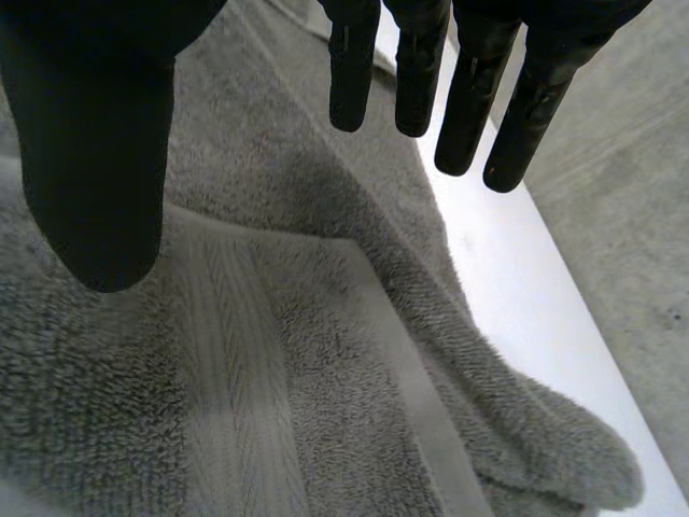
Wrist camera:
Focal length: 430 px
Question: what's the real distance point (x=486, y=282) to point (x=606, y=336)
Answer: 8.5 inches.

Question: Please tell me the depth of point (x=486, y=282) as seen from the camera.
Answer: 16.0 inches.

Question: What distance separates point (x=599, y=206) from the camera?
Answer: 20.7 inches.

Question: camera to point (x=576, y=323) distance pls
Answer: 19.0 inches.

